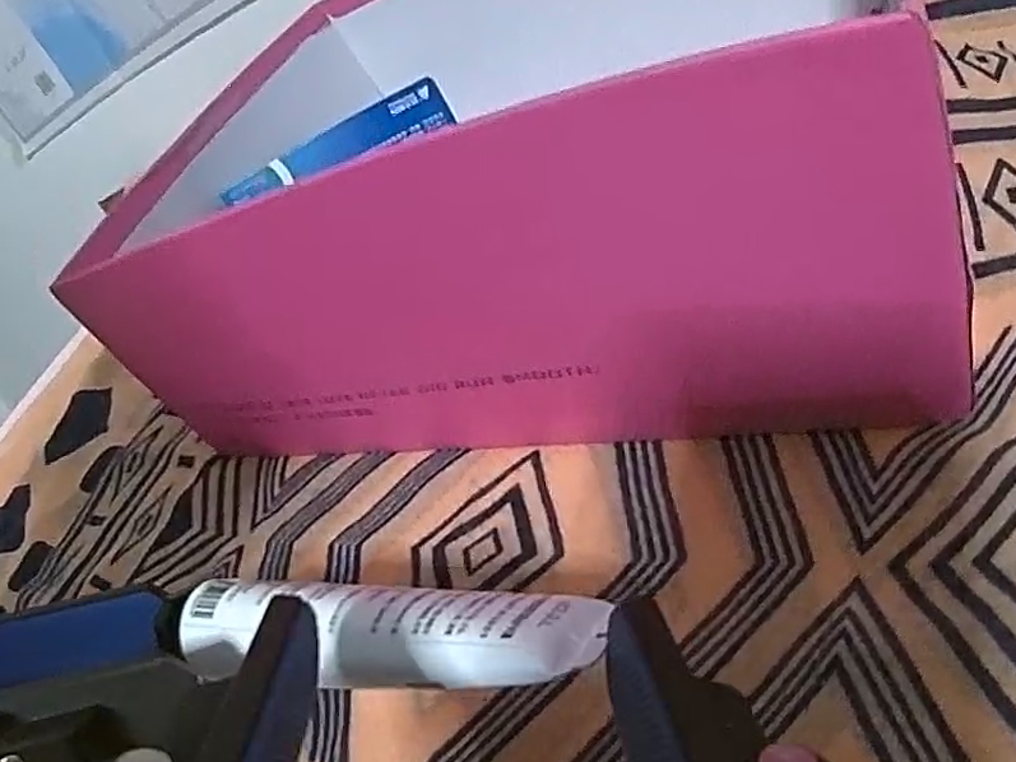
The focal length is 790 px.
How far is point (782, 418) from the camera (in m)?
0.187
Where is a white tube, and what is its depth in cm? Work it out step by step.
Location: (376, 635)
Edges: (391, 688), (396, 587)
Span in pixels = √((396 - 391)² + (688 - 587)²) = 101 px
True span ≈ 1.9 cm
Distance = focal length × true span / span in pixels = 790 × 1.9 / 101 = 14.9 cm
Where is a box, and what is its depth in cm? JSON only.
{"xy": [681, 215], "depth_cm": 14.9}
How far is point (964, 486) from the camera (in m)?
0.150
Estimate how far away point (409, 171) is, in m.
0.164
